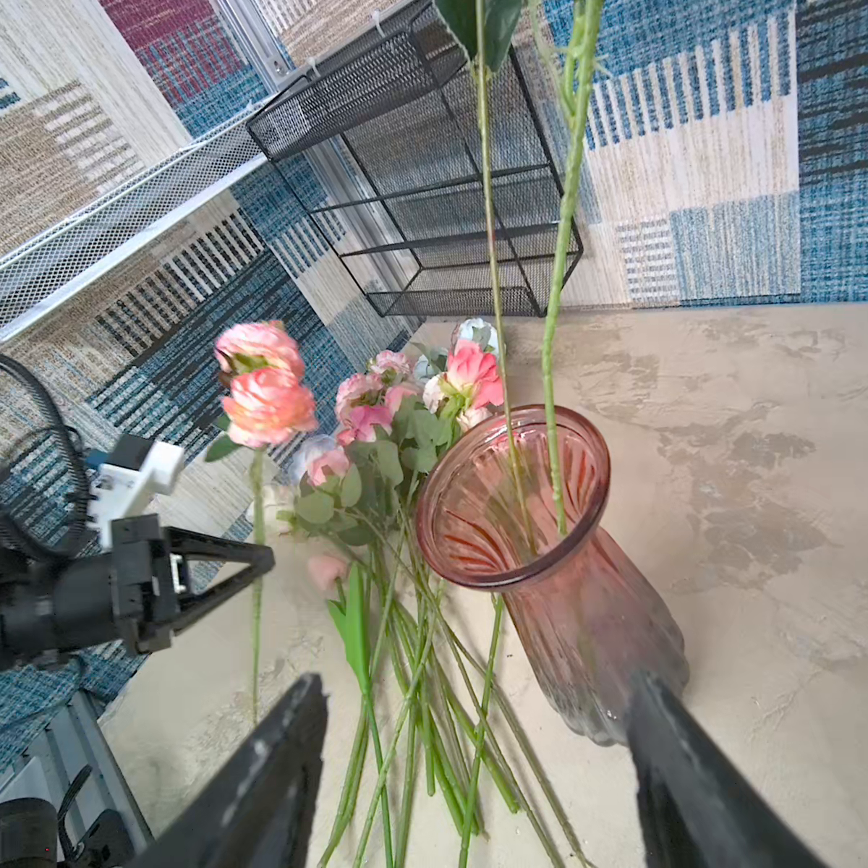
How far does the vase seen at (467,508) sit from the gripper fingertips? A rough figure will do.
16 cm

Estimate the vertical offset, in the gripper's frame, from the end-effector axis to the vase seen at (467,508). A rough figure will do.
6 cm down

